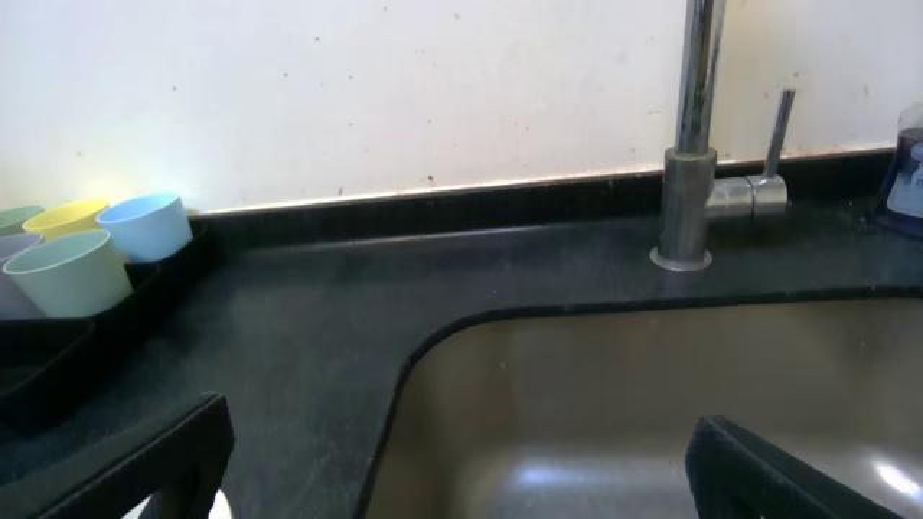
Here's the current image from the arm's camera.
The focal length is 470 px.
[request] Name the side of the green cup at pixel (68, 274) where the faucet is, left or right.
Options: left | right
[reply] right
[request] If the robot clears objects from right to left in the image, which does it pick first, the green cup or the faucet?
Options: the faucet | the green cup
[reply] the faucet
